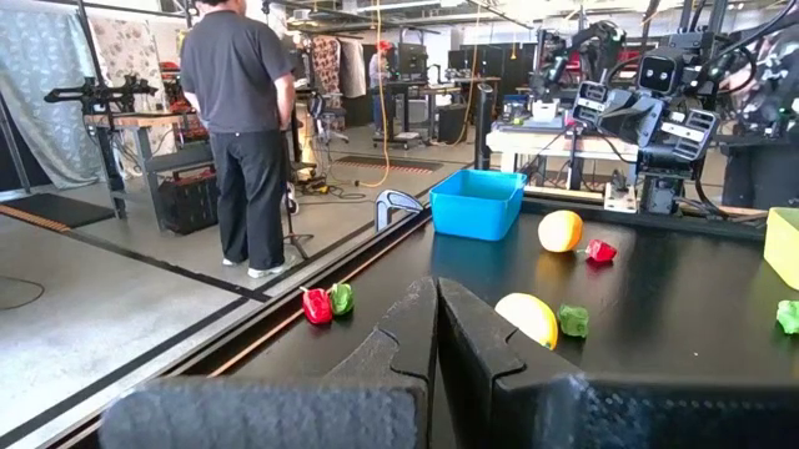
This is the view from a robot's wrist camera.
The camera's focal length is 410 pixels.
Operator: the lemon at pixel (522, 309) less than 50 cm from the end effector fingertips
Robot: yep
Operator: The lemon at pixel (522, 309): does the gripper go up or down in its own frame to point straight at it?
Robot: down
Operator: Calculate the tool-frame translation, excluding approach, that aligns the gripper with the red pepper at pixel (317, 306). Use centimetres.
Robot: left: 9 cm and down: 15 cm
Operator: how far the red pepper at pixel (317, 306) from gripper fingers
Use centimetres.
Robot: about 31 cm
